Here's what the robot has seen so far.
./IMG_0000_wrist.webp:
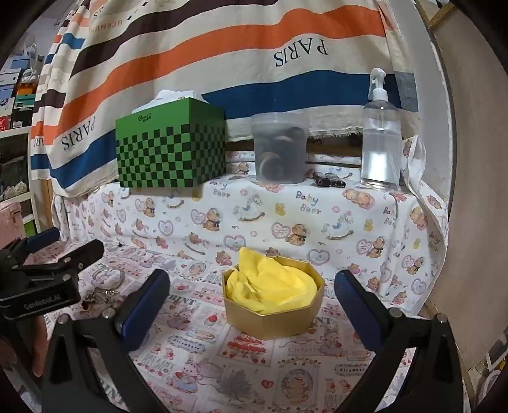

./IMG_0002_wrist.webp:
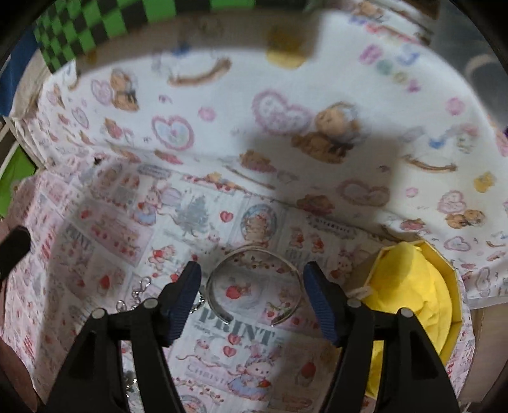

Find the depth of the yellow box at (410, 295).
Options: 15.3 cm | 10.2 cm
10.2 cm
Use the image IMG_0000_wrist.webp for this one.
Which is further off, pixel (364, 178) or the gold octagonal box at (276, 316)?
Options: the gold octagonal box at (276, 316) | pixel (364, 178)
pixel (364, 178)
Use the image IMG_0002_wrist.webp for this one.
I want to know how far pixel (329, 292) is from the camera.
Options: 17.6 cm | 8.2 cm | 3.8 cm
8.2 cm
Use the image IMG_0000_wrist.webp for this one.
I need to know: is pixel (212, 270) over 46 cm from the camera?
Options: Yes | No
No
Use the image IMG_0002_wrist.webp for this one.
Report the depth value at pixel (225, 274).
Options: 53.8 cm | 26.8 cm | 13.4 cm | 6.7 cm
13.4 cm
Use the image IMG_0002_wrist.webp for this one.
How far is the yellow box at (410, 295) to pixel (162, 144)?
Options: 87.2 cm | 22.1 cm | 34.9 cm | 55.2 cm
22.1 cm
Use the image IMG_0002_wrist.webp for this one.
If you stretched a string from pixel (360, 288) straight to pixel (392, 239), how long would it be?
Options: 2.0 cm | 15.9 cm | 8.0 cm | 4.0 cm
8.0 cm
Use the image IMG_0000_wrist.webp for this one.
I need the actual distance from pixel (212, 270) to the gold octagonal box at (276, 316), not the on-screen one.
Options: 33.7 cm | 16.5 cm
16.5 cm
